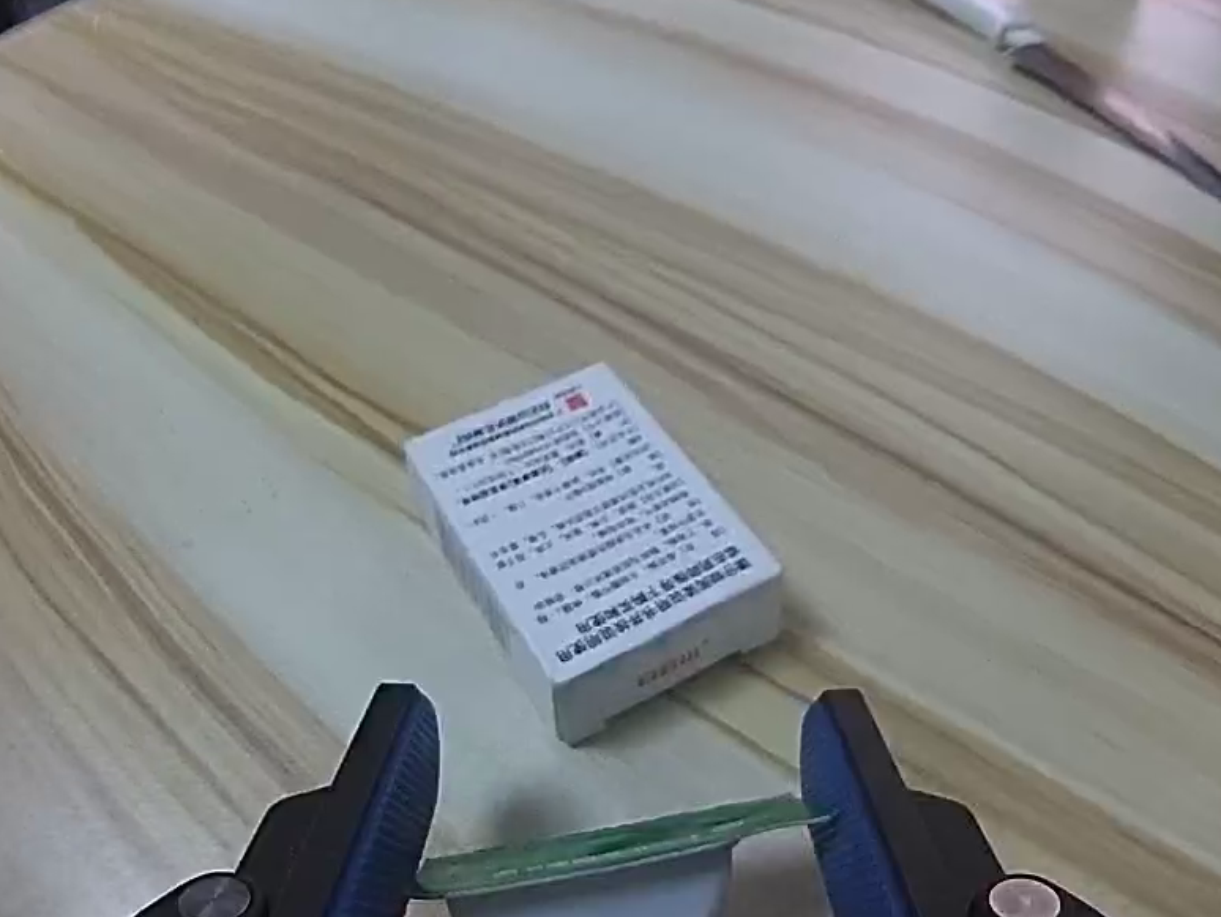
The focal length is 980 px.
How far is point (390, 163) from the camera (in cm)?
25.6
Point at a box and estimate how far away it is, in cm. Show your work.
Position in the image: (612, 578)
Edge pixels: (477, 601), (704, 479)
Size in pixels = √((704 - 477)² + (601 - 479)²) = 258 px
Real size ≈ 4.1 cm
Depth = focal length · real size / size in pixels = 980 · 4.1 / 258 = 15.6 cm
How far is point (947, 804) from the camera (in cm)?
9.2
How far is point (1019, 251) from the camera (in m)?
0.233
